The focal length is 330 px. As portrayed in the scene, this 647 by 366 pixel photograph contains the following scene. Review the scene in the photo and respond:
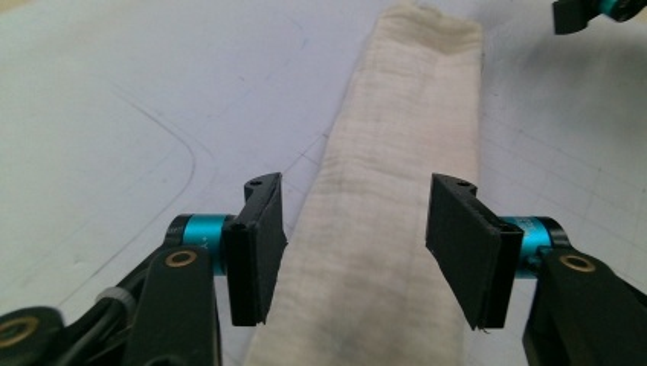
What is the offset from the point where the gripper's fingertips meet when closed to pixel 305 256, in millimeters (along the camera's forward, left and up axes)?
(32, 17, -25)

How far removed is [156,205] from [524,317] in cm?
18.2

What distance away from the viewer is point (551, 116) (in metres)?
0.217

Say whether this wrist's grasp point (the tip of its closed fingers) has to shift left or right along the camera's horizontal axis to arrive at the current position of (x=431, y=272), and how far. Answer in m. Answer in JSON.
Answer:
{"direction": "right", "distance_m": 0.036}

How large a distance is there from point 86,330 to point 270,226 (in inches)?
1.59

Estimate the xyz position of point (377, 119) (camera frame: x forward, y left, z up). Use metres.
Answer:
(0.189, -0.031, 0.036)

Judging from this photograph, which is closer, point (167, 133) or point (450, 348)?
point (450, 348)

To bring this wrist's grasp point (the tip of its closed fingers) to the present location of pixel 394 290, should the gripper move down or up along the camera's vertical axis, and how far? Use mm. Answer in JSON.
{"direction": "down", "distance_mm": 37}

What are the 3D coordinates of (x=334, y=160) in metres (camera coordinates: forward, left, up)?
(0.174, -0.006, 0.012)

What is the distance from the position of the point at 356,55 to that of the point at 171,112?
133 mm

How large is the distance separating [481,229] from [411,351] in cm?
7.7

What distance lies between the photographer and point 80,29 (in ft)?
0.795

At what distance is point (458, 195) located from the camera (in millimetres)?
85

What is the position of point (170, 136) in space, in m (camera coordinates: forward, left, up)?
(0.192, 0.089, 0.027)

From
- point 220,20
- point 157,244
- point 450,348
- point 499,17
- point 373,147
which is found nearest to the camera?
point 450,348

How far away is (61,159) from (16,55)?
0.107m

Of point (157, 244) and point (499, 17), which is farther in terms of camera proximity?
point (499, 17)

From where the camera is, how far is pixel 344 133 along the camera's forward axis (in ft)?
0.602

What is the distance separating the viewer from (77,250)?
153 millimetres

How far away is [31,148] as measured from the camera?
0.599 ft

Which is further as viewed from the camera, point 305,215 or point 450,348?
point 305,215

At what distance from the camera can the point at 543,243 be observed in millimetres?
74

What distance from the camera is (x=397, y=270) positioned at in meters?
0.142

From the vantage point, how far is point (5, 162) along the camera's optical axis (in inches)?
6.97

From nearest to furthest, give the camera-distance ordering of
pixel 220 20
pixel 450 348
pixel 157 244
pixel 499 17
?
pixel 450 348
pixel 157 244
pixel 220 20
pixel 499 17

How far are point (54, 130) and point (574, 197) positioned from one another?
0.980 feet

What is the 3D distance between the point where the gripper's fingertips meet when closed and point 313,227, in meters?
0.044
